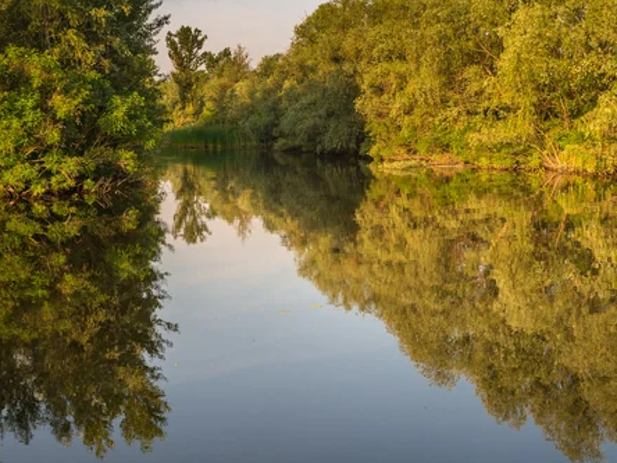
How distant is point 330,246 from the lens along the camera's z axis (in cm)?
1840

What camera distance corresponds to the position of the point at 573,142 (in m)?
36.6

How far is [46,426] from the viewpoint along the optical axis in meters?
7.54

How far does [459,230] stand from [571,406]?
1255 centimetres

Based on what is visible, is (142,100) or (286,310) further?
(142,100)

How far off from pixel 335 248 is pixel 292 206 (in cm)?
1037

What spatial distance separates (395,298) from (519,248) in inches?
208

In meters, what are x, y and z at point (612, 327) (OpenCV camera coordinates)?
(4.25, 1.34, 10.33)

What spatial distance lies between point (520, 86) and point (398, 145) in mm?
16350

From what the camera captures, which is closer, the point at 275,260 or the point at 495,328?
the point at 495,328

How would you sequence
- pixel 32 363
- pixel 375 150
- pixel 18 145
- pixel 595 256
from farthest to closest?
pixel 375 150 > pixel 18 145 > pixel 595 256 > pixel 32 363

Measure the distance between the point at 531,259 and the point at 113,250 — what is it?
9531 mm

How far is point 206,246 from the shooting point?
65.0 feet

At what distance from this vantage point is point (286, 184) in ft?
127

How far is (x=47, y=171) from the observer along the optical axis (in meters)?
25.9

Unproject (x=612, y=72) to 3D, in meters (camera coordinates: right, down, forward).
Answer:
(12.67, -6.61, 31.07)

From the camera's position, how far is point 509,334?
33.7 feet

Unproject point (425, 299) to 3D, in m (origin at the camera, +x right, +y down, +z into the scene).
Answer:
(1.98, 1.15, 12.54)

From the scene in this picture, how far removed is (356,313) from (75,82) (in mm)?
16552

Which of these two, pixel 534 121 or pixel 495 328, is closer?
pixel 495 328

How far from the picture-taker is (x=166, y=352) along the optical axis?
10104 mm

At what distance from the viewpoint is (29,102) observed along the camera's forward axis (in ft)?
75.3

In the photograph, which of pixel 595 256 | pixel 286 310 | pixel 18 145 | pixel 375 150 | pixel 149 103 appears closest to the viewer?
pixel 286 310
